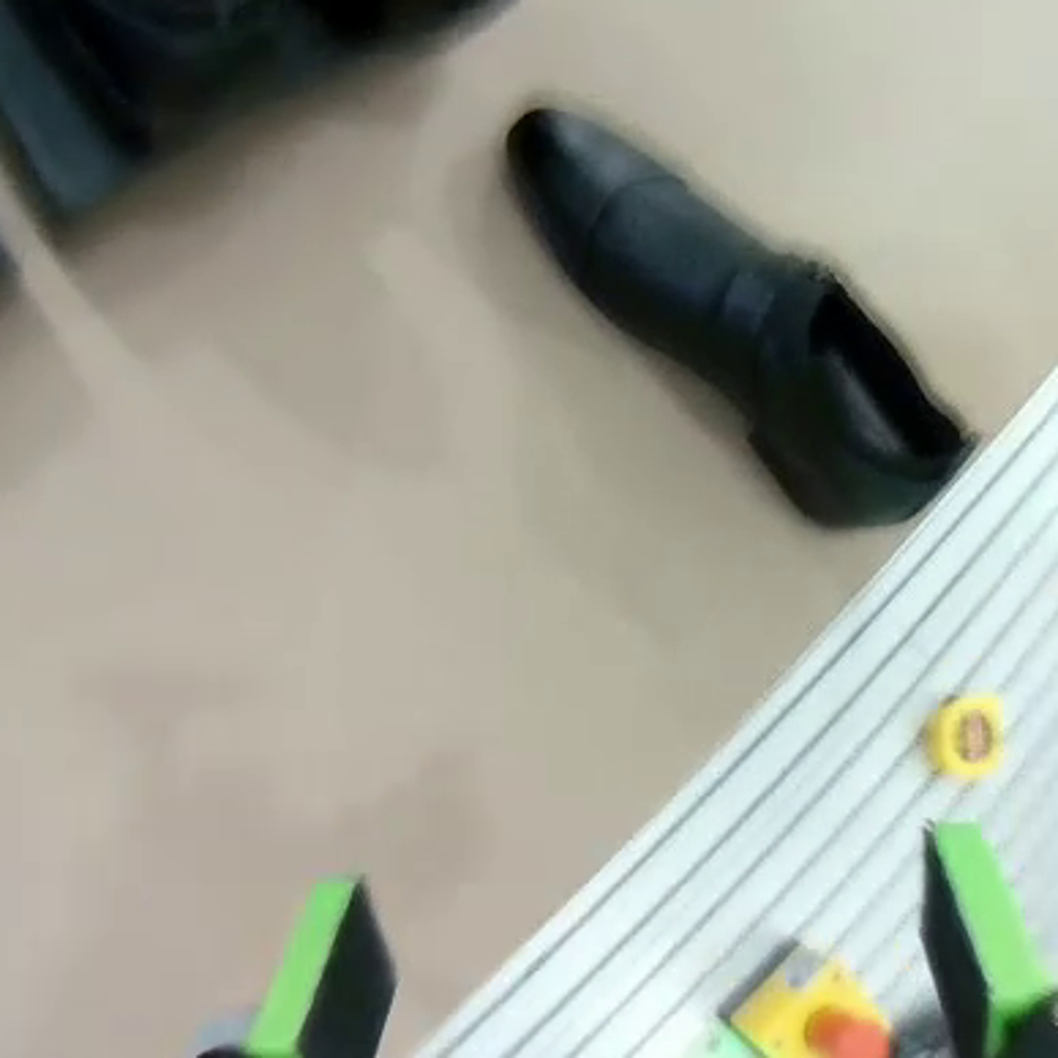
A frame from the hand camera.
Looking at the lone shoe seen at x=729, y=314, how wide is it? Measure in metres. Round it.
Best guess: 0.08 metres.

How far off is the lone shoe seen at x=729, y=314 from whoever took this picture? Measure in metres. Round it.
It's about 0.43 metres away.

